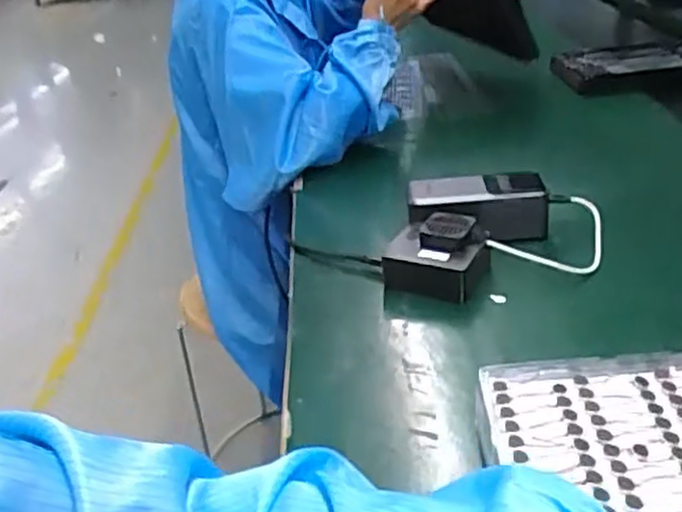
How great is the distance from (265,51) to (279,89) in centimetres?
6.2

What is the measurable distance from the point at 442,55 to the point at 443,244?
826 millimetres

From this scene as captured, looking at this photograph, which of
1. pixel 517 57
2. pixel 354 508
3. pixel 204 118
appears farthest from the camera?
pixel 517 57

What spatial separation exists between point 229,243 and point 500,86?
0.51 metres

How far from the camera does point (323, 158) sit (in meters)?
0.88

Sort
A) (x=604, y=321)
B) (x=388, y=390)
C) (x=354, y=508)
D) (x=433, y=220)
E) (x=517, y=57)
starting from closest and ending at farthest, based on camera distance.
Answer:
(x=354, y=508)
(x=388, y=390)
(x=604, y=321)
(x=433, y=220)
(x=517, y=57)

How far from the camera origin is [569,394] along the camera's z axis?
1.434 ft

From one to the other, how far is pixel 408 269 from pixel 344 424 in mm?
169

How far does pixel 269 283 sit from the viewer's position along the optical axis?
1114 mm

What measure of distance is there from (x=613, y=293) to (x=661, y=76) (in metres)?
0.63

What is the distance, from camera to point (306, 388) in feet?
1.71

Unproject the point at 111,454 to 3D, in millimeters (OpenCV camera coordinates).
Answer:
(-101, 88, 324)

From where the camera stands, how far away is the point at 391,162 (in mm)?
901

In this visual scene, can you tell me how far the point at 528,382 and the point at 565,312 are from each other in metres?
0.16

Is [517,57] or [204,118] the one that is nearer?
[204,118]

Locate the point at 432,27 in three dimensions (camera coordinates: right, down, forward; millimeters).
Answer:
(164, -409, 1288)

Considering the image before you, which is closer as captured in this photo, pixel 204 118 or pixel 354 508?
pixel 354 508

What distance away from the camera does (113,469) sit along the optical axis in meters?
0.31

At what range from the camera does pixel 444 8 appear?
3.980 feet

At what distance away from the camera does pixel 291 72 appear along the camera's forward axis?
2.888 ft

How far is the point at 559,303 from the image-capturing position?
1.958ft

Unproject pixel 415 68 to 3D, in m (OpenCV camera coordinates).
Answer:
(0.137, -0.346, 1.333)

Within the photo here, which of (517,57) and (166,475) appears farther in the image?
(517,57)
